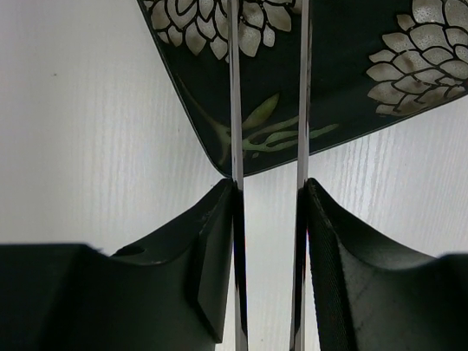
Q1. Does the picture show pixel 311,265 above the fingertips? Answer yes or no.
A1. No

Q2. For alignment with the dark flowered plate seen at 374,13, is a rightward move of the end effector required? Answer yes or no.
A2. Yes

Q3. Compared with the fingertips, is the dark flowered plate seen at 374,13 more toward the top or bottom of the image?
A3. Top

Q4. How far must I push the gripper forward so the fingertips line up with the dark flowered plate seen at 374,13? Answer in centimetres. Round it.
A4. 12 centimeters

